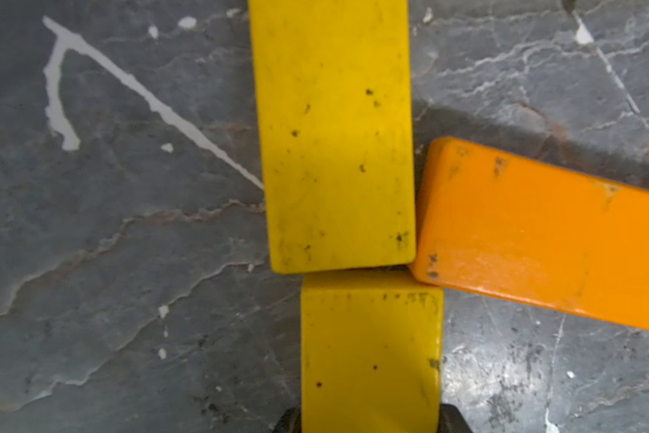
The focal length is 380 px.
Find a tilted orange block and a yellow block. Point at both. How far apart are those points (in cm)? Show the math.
Tilted orange block: pixel (605, 248), depth ~ 8.1 cm
Yellow block: pixel (368, 367), depth ~ 7.8 cm
Offset in the image plane ~ 5.5 cm
Depth offset = 8.1 - 7.8 = 0.3 cm
Total distance = sqrt(offset in the image plane**2 + depth offset**2) = sqrt(5.5**2 + 0.3**2) = 5.5 cm
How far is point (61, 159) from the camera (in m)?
0.08
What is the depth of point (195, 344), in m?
0.09
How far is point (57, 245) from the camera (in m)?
0.09
